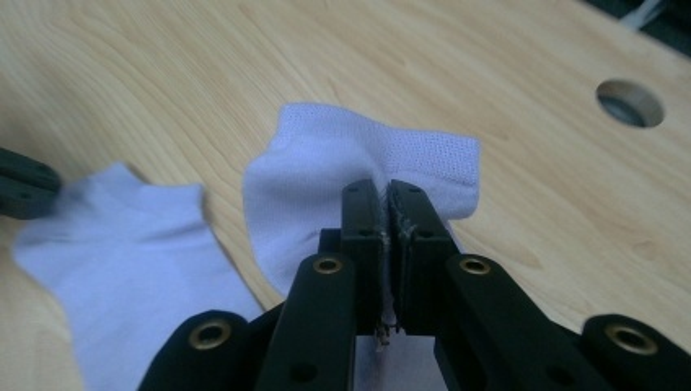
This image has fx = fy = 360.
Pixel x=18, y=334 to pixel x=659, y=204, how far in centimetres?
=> 37.6 centimeters
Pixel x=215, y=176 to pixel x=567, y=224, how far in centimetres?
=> 22.2 centimeters
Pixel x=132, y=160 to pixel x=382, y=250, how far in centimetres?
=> 21.2 centimeters
